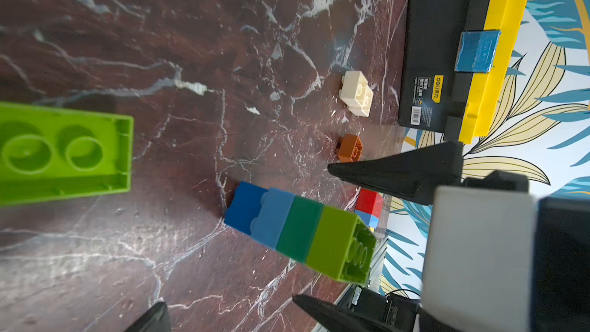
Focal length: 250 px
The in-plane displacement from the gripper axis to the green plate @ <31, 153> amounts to 9.4 cm to the left and 5.2 cm up.
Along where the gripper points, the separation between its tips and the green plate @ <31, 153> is 2.0 cm.
